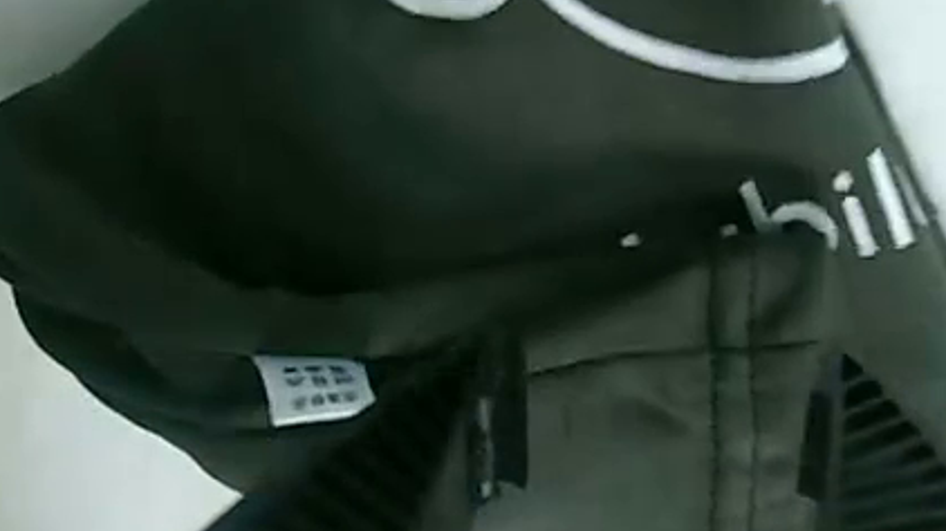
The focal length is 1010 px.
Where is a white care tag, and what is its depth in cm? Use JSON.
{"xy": [305, 390], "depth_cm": 16.7}
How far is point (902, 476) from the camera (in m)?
0.103
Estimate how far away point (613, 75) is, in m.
0.160
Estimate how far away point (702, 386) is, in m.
0.168
